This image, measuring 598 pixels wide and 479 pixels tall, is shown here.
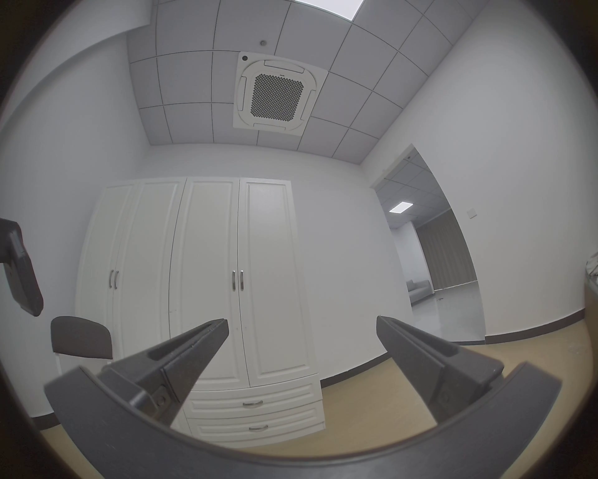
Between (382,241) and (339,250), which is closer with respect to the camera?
(339,250)

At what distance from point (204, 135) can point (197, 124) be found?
0.605 feet

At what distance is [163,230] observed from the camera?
81.6cm

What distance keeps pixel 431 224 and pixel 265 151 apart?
733.0 centimetres

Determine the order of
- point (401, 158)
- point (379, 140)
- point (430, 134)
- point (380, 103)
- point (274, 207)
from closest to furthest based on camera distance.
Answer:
point (274, 207) → point (430, 134) → point (380, 103) → point (401, 158) → point (379, 140)

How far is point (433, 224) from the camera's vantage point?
5.750 meters

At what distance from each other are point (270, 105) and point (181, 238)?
1730 mm

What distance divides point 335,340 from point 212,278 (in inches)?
50.36

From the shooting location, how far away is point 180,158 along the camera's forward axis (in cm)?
163.1

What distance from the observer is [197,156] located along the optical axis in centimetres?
171.8

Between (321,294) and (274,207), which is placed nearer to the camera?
(274,207)

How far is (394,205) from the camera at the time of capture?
427.1 centimetres

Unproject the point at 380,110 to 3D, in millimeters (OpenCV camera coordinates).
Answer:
(1100, -1748, 1681)

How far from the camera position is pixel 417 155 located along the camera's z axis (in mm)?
2455

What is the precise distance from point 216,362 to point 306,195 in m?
1.831

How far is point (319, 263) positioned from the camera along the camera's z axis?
5.455 ft

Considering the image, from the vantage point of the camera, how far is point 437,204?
4.464 m

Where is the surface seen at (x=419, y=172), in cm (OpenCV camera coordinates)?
(267.6, -148.6, 292.2)

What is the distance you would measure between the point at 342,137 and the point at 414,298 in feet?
16.540

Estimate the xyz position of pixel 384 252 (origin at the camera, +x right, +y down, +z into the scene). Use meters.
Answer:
(1.161, 0.167, 2.035)

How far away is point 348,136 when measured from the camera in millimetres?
2109

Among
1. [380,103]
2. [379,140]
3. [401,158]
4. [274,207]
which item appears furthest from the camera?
[379,140]

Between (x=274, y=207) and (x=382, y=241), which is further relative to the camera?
(x=382, y=241)
